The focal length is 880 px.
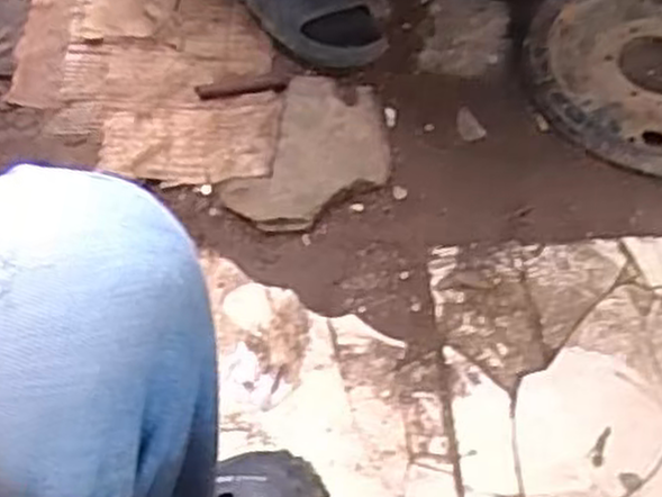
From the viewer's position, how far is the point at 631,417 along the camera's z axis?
79.5cm

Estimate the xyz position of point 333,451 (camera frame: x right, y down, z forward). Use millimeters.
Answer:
(1, 173, 764)

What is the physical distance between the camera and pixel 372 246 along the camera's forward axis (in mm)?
895

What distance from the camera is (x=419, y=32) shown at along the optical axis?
1068 mm

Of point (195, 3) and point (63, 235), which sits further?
point (195, 3)

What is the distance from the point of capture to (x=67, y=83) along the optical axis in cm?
96.3

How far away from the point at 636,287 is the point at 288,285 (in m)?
0.34

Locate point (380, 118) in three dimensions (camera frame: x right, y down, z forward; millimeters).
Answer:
(55, -147, 986)

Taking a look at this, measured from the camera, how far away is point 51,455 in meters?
0.30

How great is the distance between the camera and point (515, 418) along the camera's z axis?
31.20 inches

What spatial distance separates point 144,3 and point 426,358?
0.55m

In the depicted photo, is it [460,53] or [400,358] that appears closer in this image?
[400,358]

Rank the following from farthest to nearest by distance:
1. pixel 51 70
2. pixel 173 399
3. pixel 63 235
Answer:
pixel 51 70 > pixel 173 399 > pixel 63 235

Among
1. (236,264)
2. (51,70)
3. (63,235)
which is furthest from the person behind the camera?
(51,70)

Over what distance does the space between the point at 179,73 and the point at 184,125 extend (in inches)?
3.20

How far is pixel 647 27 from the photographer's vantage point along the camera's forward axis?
1.04 m

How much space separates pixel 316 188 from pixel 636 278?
32.8 centimetres

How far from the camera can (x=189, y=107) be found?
951 mm

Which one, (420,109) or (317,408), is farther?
(420,109)

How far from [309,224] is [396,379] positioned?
18.8 centimetres

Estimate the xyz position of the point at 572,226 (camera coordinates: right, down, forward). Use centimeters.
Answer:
(24.7, -2.4, 91.4)

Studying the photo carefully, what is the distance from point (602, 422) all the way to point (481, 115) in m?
0.37

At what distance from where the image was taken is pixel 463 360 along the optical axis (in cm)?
82.2
